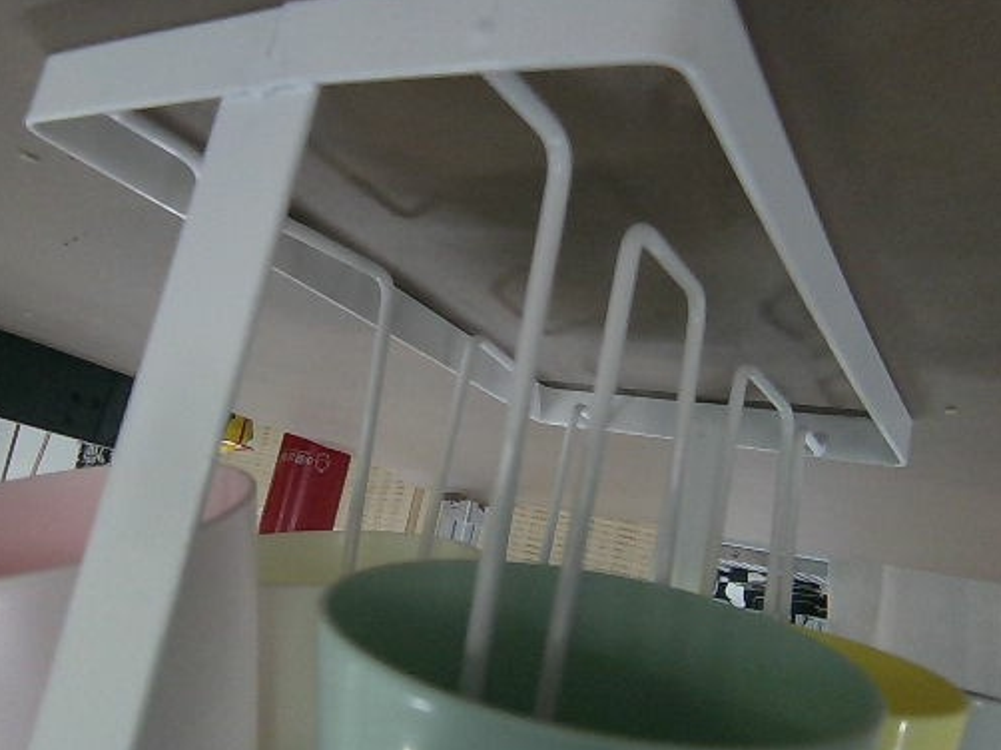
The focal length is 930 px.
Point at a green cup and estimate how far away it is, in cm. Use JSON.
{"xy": [712, 729], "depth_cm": 16.3}
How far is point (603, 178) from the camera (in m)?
0.16
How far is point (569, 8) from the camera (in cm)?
10.6
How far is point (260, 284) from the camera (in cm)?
12.7
